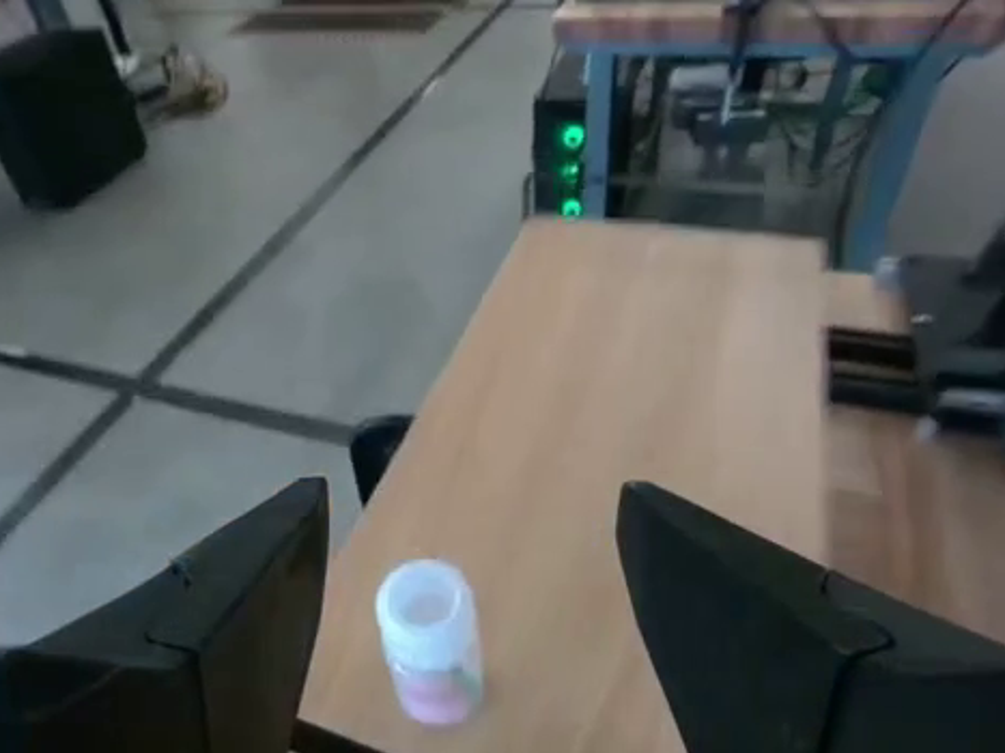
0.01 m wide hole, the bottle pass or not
no
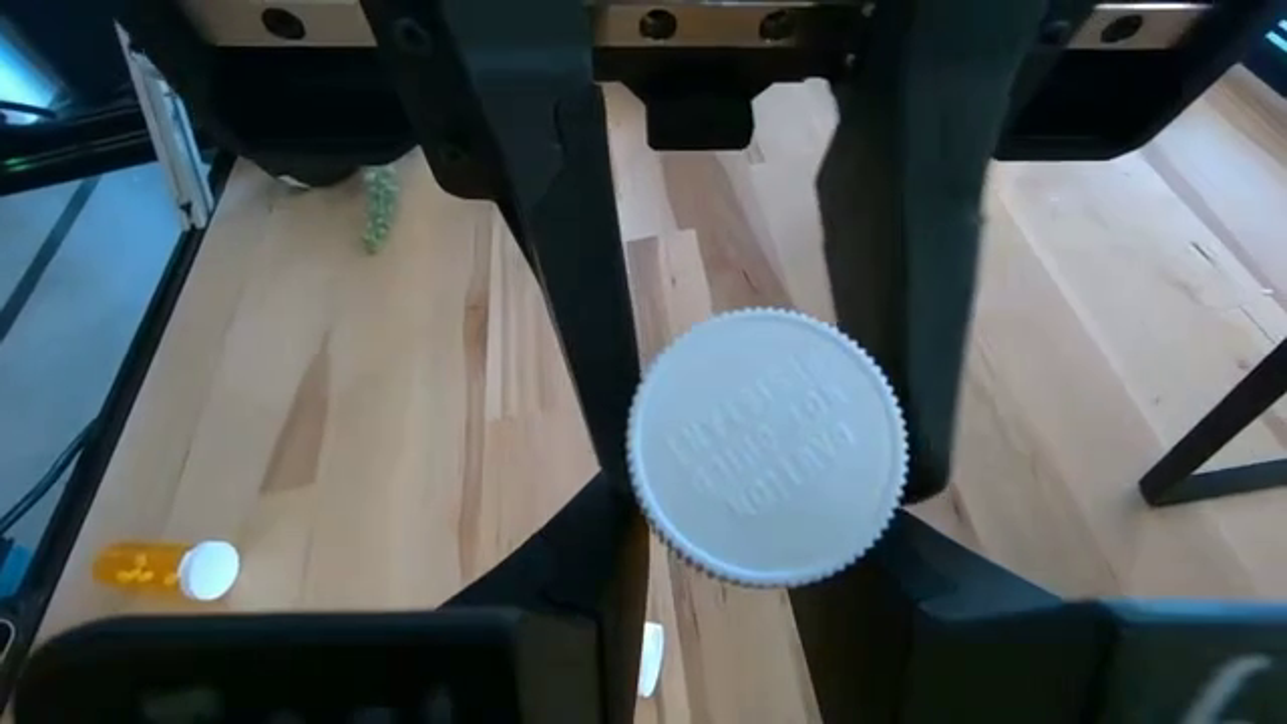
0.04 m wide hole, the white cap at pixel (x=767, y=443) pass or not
yes
